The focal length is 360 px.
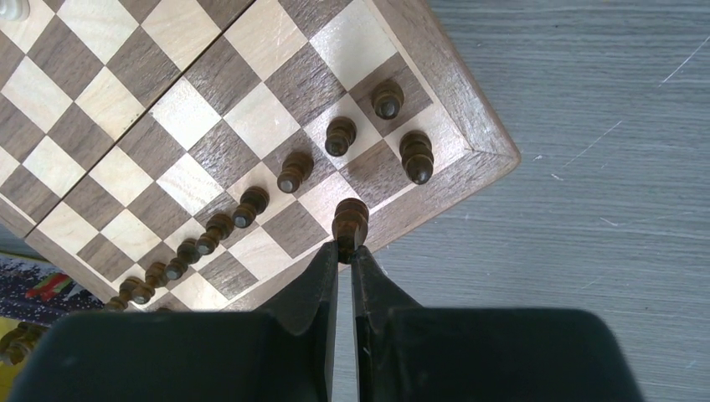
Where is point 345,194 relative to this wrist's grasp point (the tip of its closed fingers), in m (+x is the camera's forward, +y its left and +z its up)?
(0.056, 0.000, 0.024)

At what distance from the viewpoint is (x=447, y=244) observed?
0.242m

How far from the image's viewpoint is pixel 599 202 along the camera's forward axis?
0.219 metres

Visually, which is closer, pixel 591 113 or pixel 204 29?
pixel 204 29

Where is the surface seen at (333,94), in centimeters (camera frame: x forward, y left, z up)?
(18.1, 0.8, 5.5)

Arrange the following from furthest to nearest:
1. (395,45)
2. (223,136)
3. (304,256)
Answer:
(304,256)
(223,136)
(395,45)

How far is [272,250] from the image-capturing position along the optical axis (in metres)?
0.228

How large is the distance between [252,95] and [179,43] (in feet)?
0.138

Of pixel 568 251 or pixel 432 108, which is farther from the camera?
pixel 568 251

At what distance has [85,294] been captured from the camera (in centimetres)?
26.0

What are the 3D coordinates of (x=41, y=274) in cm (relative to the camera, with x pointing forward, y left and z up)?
(27.0, 23.3, -5.2)

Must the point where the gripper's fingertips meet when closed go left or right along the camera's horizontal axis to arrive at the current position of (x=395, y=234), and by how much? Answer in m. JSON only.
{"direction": "right", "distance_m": 0.030}

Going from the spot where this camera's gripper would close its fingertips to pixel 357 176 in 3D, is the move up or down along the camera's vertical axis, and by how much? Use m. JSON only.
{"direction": "up", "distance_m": 0.034}

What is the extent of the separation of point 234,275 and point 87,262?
104 millimetres

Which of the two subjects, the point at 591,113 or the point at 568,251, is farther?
the point at 568,251

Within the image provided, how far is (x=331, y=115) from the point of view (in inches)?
7.30

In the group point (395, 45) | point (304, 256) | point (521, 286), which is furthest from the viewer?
point (521, 286)

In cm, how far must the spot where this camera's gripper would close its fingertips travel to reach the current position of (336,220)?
1.7

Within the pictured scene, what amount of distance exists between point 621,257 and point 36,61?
0.361 metres

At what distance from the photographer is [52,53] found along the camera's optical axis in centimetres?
18.4

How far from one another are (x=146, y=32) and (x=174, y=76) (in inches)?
0.90

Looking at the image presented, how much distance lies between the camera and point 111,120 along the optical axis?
0.197 metres

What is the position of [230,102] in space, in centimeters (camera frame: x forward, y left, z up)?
(18.7, 6.2, 5.3)

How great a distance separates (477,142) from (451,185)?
2.6cm

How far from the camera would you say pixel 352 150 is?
193 millimetres

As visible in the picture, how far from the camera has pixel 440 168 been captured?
0.193m

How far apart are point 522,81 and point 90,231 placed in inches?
10.94
